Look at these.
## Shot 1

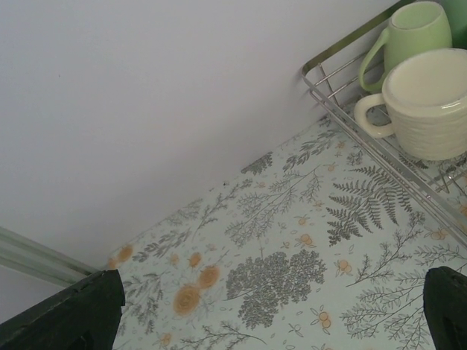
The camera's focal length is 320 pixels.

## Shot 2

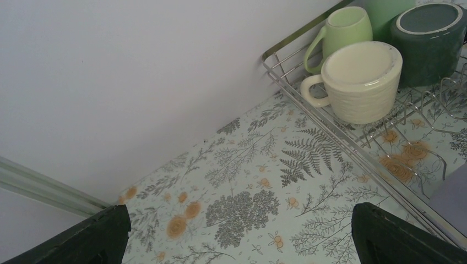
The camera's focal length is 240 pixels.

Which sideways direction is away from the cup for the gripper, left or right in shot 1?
Left

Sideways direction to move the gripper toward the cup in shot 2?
Right

